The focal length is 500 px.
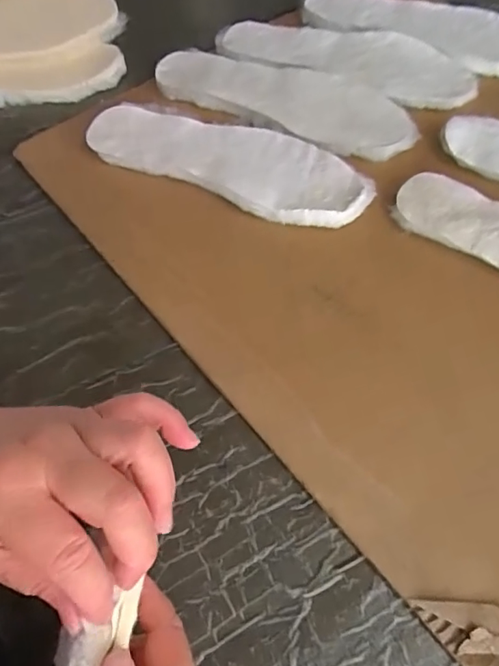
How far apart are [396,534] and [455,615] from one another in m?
0.054

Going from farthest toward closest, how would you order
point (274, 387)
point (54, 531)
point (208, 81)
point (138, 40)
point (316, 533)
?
point (138, 40)
point (208, 81)
point (274, 387)
point (316, 533)
point (54, 531)

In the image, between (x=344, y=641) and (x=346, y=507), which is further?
(x=346, y=507)

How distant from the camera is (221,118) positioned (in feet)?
1.723

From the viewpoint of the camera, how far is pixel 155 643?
0.774 feet

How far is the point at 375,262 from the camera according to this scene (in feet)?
1.408

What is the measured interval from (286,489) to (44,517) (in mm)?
188

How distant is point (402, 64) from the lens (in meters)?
0.543

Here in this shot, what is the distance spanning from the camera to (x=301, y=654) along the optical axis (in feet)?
0.981

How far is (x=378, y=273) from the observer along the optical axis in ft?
1.390

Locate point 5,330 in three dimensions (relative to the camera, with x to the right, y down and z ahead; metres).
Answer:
(-0.204, -0.002, 0.419)

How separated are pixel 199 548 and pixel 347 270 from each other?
9.62 inches

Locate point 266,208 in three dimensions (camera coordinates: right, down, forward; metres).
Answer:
(0.016, -0.112, 0.453)

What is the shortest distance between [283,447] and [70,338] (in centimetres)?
19.7

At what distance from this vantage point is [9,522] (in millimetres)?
198

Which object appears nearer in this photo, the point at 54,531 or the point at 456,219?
the point at 54,531

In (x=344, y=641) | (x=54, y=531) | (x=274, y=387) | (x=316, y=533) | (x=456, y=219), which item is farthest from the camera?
(x=456, y=219)

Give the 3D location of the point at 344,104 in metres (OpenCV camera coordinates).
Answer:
(0.096, -0.232, 0.511)

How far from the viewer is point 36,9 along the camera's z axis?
59.6cm

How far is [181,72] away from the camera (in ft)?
1.842

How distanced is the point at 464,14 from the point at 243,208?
0.373 m

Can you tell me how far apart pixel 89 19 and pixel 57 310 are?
0.380m

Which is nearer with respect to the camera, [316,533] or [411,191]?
[316,533]
